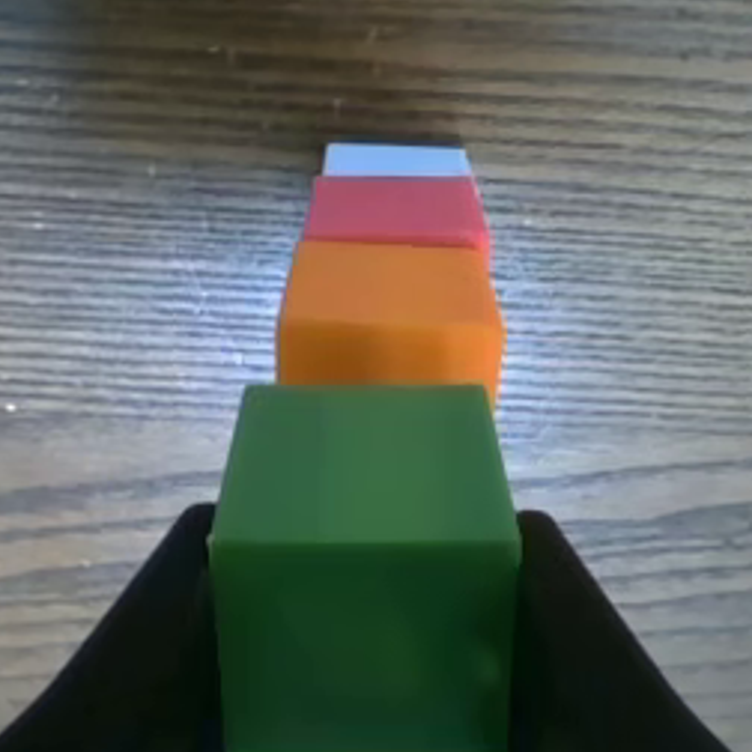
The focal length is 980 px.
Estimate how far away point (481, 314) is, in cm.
11.7
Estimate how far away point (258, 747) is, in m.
0.065
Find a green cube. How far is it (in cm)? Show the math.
Pixel: (368, 547)
Edge pixels: (213, 574), (514, 574)
Size in pixels = 514 − 213 = 301 px
Physical size ≈ 2.5 cm
Distance = focal length × physical size / size in pixels = 980 × 2.5 / 301 = 8.1 cm
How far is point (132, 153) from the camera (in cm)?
18.3
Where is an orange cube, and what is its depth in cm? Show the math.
Pixel: (386, 317)
Edge pixels: (283, 308), (503, 326)
Size in pixels = √((503 − 283)² + (326 − 308)²) = 221 px
Physical size ≈ 2.7 cm
Distance = focal length × physical size / size in pixels = 980 × 2.7 / 221 = 12.0 cm
